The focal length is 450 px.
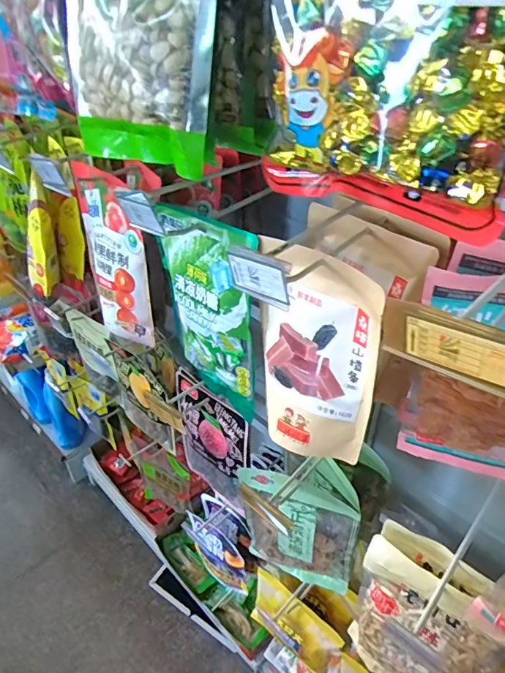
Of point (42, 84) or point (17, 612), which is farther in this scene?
point (17, 612)

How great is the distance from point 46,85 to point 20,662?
1686 mm

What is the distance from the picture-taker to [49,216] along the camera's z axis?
28.19 inches

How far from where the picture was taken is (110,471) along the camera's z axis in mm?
1707

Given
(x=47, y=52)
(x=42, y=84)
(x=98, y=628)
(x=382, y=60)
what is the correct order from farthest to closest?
(x=98, y=628)
(x=42, y=84)
(x=47, y=52)
(x=382, y=60)

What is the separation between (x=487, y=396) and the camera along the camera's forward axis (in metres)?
0.41

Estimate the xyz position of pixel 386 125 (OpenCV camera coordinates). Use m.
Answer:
(0.081, -0.127, 0.268)

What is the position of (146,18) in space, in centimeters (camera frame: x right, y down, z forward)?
(-7.4, -22.2, 31.2)

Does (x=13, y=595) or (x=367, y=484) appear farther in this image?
(x=13, y=595)

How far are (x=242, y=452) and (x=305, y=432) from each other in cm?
21.2

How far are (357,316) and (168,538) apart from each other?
130.7cm

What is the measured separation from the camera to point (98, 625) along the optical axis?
1.46m

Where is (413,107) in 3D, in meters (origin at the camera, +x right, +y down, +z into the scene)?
(0.092, -0.132, 0.257)

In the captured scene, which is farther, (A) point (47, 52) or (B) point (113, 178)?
(B) point (113, 178)

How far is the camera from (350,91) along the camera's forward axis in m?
0.27

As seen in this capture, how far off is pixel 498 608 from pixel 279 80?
404 millimetres

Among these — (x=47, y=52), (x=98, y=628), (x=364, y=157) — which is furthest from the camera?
(x=98, y=628)

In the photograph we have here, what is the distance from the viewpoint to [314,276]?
407 millimetres

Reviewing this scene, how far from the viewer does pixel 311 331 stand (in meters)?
0.44

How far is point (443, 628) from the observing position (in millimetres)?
534

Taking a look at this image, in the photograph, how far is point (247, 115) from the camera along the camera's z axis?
0.37m

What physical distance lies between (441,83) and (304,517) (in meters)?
0.56

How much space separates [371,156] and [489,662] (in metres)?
0.59
